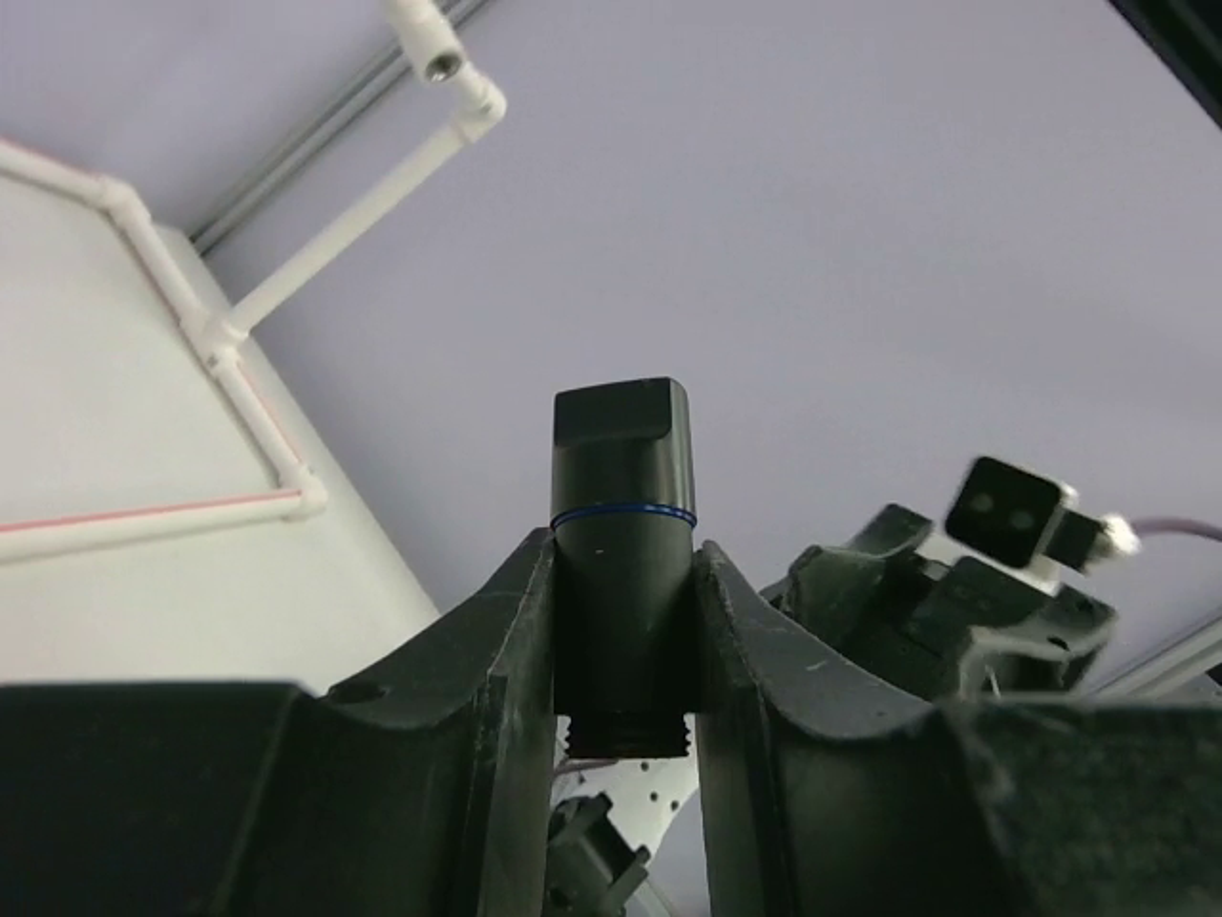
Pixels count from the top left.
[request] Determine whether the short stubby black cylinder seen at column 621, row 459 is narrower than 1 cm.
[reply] no
